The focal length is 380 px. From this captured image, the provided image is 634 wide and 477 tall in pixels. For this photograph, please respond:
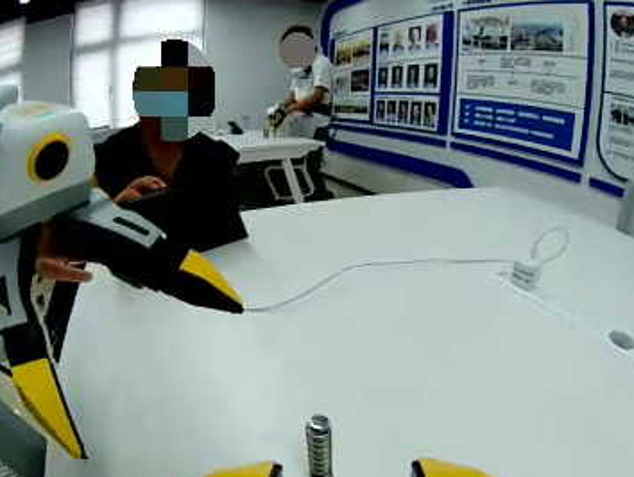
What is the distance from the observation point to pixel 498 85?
229.9 cm

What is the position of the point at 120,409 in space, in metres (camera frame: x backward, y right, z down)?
(-0.271, -0.174, 0.141)

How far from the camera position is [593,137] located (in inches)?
67.37

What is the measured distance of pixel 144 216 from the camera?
1.633ft

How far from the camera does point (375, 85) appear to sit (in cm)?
369.1

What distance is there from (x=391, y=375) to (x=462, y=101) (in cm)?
282.8

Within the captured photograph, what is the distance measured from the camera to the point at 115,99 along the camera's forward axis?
150.04 inches

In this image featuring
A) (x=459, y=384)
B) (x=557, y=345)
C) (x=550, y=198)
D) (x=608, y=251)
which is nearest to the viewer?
(x=459, y=384)

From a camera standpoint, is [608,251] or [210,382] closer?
[210,382]

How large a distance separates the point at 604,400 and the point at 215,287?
351 millimetres

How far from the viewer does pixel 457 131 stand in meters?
2.774

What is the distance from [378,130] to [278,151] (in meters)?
1.920

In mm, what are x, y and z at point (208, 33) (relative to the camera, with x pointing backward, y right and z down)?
(-4022, -1354, -2542)

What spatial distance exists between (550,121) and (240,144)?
196.0 centimetres

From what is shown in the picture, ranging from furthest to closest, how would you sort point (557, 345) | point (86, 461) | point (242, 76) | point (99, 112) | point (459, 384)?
point (242, 76) > point (99, 112) > point (557, 345) > point (459, 384) > point (86, 461)

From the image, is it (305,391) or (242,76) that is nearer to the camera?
(305,391)

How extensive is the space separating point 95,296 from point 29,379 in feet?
1.260

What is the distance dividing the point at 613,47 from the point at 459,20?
131.8 cm

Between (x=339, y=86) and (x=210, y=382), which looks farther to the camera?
(x=339, y=86)

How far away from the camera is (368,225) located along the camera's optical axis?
0.725 m

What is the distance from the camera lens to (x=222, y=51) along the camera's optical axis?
415.5 centimetres

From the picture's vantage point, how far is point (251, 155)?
2154 mm

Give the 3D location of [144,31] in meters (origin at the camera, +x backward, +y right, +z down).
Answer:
(-3.708, -2.093, -2.533)
